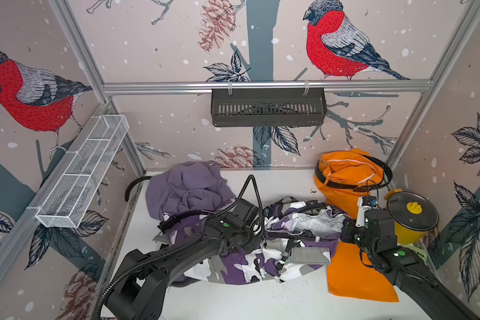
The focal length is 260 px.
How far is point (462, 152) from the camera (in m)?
0.794
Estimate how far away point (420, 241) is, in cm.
103.4
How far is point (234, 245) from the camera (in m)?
0.656
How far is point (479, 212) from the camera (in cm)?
74.1
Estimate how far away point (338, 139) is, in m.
1.168
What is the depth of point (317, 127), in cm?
112.2
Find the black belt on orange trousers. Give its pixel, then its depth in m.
(376, 185), 1.128 m
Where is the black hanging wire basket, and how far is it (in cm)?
(230, 107), 95.8 cm
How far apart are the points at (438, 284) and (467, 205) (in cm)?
41.7
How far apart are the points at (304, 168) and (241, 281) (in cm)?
65.1
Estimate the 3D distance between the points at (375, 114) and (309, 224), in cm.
53.9
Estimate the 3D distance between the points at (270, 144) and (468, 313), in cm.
89.8
